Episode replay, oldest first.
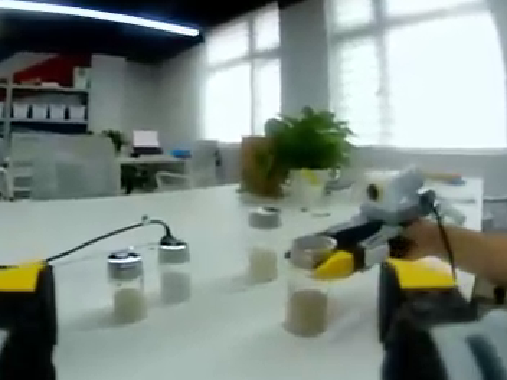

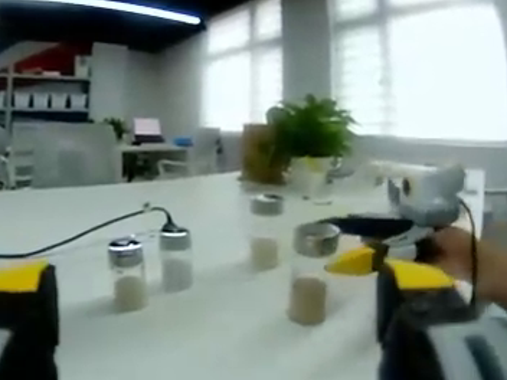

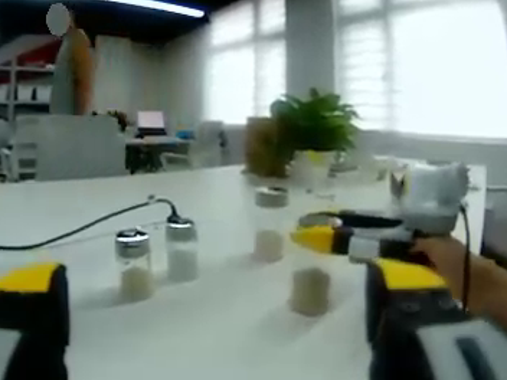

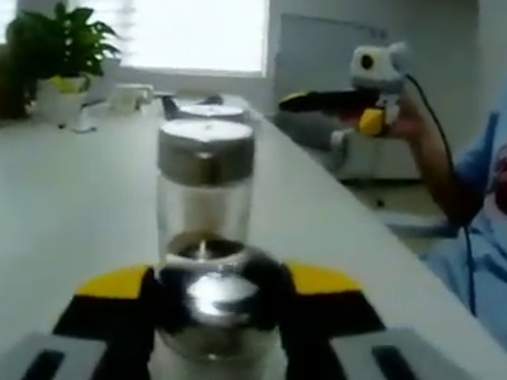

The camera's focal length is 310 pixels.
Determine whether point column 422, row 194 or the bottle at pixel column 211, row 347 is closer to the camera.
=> the bottle at pixel column 211, row 347
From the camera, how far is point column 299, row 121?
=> 190.4 centimetres
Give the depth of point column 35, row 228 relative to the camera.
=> 24.3 centimetres
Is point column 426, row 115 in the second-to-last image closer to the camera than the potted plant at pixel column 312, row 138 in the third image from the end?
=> no
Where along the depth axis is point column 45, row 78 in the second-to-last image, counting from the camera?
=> 382.6 centimetres
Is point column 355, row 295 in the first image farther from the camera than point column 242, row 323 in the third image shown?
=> yes
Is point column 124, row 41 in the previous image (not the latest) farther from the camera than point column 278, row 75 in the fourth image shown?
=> yes
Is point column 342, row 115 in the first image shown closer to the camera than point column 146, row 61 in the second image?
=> yes
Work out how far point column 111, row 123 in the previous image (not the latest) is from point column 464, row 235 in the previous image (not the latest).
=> 158.6 centimetres
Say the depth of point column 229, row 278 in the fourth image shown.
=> 10.0 centimetres
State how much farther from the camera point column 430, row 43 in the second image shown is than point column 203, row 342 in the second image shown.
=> 166.9 centimetres
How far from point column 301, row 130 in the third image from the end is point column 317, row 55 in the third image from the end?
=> 211.8 centimetres
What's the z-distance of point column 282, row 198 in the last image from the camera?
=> 39.2 centimetres
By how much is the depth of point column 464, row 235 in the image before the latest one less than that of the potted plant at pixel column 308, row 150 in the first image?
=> 54.6 centimetres
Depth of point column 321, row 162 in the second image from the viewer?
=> 110.4 centimetres
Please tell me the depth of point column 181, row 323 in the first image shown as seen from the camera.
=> 37.3 centimetres
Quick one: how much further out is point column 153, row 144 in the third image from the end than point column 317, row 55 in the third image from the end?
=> 44.6 centimetres
